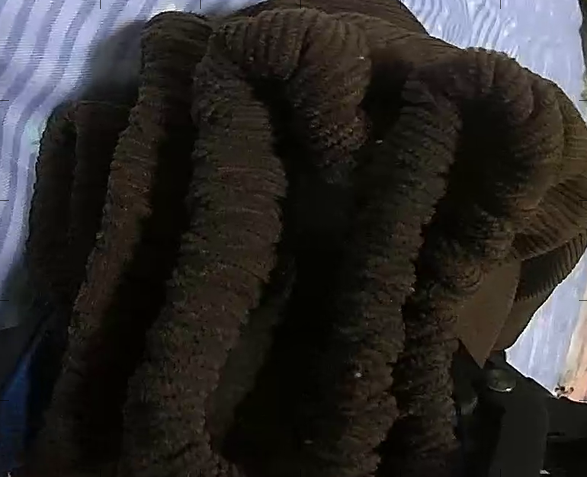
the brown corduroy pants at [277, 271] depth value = 0.08m
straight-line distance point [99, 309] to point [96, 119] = 0.04m
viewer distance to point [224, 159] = 0.07m
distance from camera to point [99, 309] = 0.07m
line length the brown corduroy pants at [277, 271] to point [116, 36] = 0.06m
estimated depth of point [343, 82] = 0.07m
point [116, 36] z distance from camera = 0.09m
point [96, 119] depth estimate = 0.08m
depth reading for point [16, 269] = 0.08m
